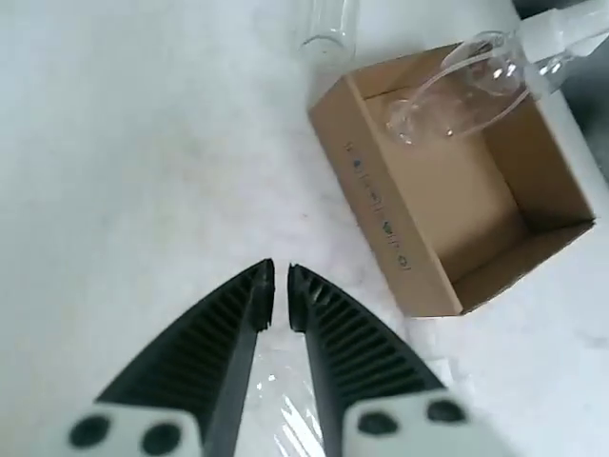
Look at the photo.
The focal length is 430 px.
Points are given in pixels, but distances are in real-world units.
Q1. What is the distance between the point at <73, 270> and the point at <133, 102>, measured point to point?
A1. ~0.104m

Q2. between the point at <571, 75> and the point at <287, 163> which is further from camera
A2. the point at <571, 75>

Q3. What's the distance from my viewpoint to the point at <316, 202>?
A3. ~0.284m

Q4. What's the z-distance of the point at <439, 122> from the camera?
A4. ~0.329m

